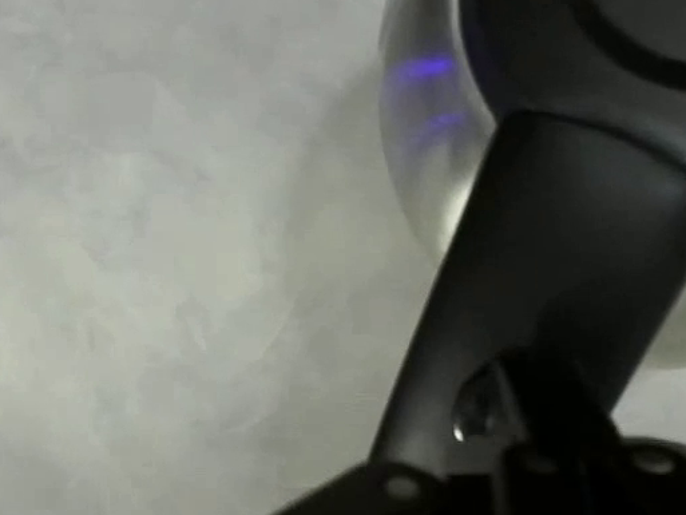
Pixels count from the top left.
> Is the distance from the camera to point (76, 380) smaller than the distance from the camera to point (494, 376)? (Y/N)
N
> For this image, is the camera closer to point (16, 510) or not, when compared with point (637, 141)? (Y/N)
N
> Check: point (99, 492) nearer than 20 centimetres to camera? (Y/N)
N
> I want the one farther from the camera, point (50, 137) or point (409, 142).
point (50, 137)
